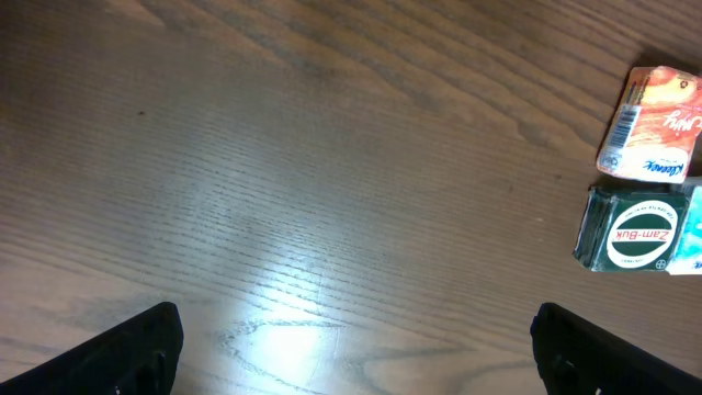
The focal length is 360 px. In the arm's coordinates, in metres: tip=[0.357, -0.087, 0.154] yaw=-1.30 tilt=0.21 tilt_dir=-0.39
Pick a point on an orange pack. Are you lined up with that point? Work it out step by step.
Orange pack: pixel (656, 121)
Going straight down, the gripper lands at: (322, 179)
Gap right in the picture ≈ 0.220 m
Gap up in the picture ≈ 0.043 m
Picture right, in the arm's axes = (cos(yaw), sin(yaw)) = (cos(-1.30), sin(-1.30)) = (0.267, -0.964)
Picture up, in the arm's axes = (-sin(yaw), cos(yaw)) = (0.964, 0.267)
Move = gap right × picture right + gap up × picture up = 0.220 × (0.267, -0.964) + 0.043 × (0.964, 0.267) = (0.100, -0.201) m
New position = tip + move = (0.357, -0.087) + (0.100, -0.201) = (0.457, -0.288) m
Distance to move = √(0.100² + (-0.201)²) = 0.225 m
Lined up (within 0.02 m)? 0.225 ≥ 0.02, so no
